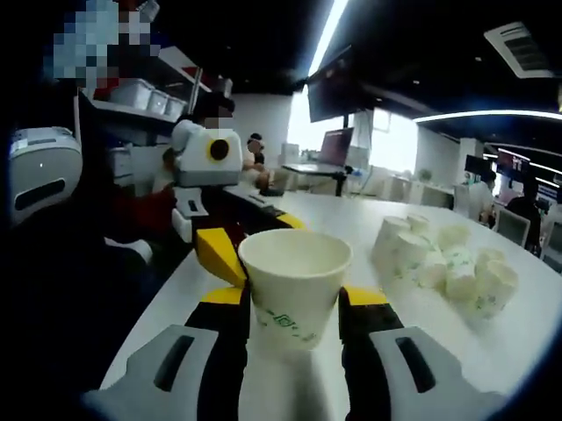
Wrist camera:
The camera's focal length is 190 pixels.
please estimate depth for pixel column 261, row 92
405.5 centimeters.
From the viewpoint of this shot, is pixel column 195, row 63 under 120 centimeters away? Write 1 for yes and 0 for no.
0
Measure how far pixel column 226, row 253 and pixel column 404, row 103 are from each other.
513.2 centimeters.
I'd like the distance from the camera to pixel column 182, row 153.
16.9 centimeters.
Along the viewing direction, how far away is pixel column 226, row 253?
10.8 centimeters.
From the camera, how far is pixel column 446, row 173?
424.2 centimeters.
